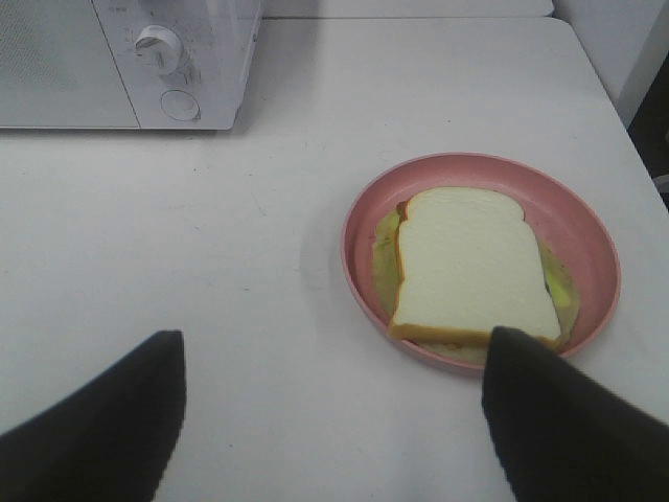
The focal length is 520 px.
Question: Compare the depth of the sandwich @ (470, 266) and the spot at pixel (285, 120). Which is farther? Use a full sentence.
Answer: Ranking the sandwich @ (470, 266) and the spot at pixel (285, 120) by depth, the farther comes out as the spot at pixel (285, 120).

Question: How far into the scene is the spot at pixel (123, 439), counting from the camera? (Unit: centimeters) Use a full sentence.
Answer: From the viewpoint of this photo, the spot at pixel (123, 439) is 8.8 centimeters away.

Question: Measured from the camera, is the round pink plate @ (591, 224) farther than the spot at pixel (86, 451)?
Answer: yes

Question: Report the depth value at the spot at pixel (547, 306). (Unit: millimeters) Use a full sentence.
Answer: The spot at pixel (547, 306) appears at a camera distance of 347 millimeters.

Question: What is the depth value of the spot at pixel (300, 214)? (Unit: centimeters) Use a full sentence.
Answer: The distance from the camera to the spot at pixel (300, 214) is 46.5 centimeters.

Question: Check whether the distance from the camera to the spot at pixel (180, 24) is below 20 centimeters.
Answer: no

